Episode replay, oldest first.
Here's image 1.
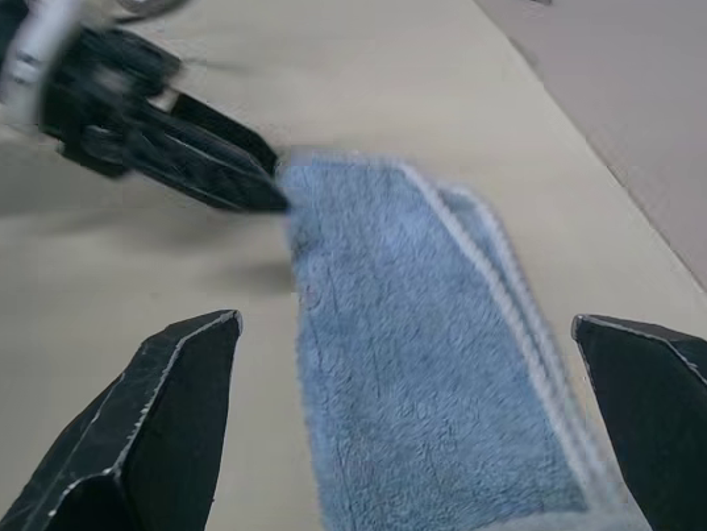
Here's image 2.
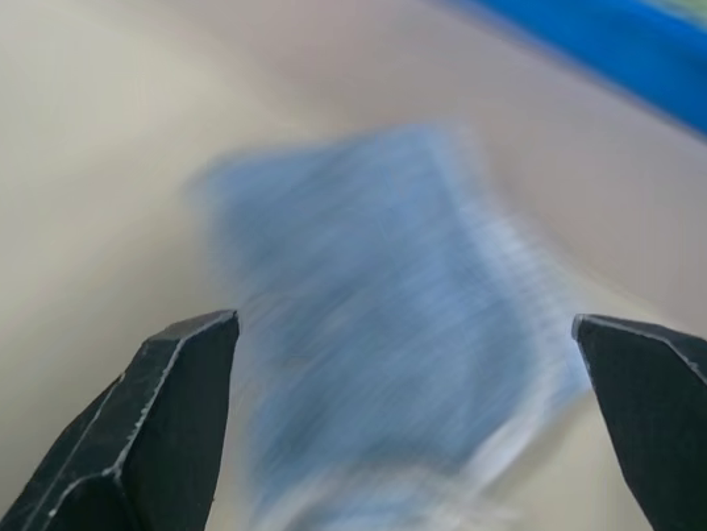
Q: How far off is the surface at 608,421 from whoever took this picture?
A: 9.0 centimetres
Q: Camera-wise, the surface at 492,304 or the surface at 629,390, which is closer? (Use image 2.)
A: the surface at 629,390
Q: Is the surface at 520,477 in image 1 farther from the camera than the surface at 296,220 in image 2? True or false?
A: false
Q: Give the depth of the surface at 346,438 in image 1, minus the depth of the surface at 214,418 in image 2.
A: 10.9 centimetres
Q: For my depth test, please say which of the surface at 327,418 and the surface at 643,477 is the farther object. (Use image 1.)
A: the surface at 327,418
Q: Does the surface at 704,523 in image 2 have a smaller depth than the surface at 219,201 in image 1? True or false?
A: true
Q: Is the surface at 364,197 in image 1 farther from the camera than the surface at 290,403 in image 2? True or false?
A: true
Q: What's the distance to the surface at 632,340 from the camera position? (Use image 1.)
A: 8.3 centimetres
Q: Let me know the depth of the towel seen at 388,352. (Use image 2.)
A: 19.6 centimetres
